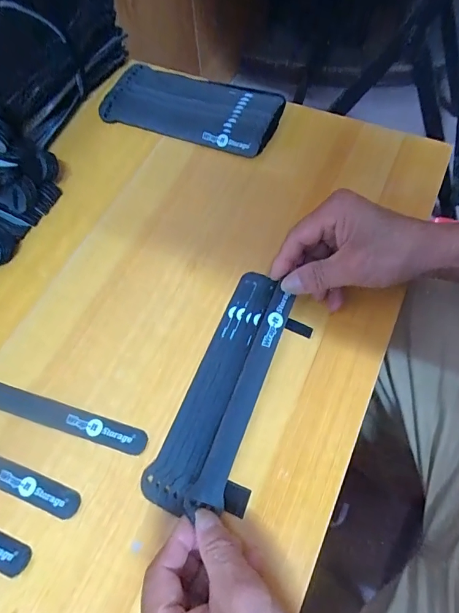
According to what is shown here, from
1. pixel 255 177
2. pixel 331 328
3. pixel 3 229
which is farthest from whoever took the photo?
pixel 255 177

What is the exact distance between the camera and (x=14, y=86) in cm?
40.8

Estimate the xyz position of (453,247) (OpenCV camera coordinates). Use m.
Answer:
(0.165, -0.044, 0.291)

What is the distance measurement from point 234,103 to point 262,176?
0.09m

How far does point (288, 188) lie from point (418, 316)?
19.4 centimetres

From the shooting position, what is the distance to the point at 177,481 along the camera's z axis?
286mm

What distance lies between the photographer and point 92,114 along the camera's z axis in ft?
1.51

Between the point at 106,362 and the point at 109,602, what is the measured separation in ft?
0.55

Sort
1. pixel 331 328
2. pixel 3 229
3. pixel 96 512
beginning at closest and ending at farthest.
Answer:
pixel 96 512
pixel 331 328
pixel 3 229

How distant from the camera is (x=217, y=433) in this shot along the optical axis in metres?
0.30

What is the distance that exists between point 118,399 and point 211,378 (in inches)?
3.03

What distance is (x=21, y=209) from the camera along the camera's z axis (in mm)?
383

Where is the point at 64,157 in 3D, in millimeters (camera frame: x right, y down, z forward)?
(-185, -166, 442)

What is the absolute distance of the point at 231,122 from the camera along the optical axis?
1.403 ft

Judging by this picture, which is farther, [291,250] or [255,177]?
[255,177]

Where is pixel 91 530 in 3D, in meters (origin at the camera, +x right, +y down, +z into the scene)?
(-0.098, 0.160, 0.283)

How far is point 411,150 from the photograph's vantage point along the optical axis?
446 millimetres

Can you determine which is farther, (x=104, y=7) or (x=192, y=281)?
(x=104, y=7)

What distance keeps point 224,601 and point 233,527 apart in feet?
0.23

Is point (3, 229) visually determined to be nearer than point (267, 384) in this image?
No

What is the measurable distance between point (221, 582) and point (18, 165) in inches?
14.82

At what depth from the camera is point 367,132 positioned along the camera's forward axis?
1.492ft

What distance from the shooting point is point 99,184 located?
439mm
